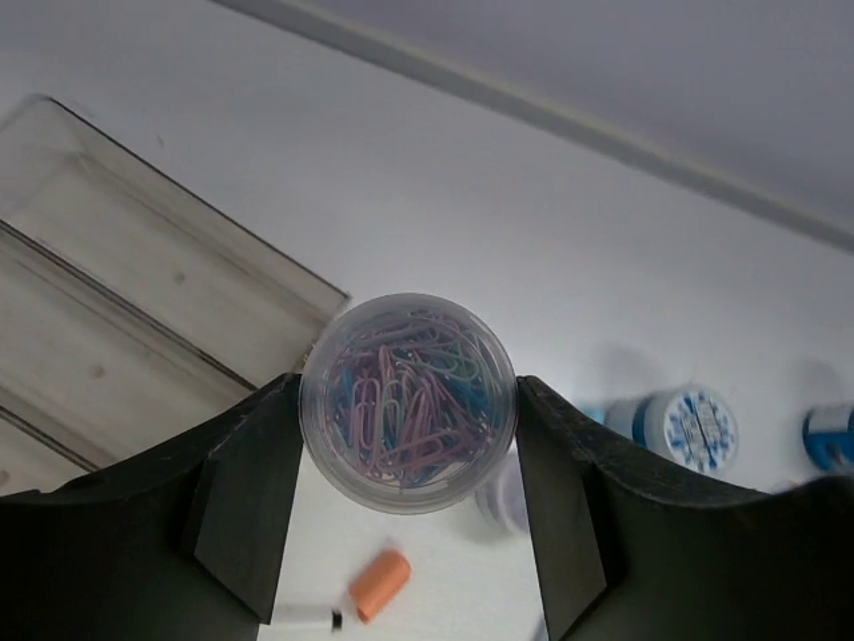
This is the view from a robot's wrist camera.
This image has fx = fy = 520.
What is the longest dimension of the orange cap at [383, 580]? No need to be exact.
Answer: about 4 cm
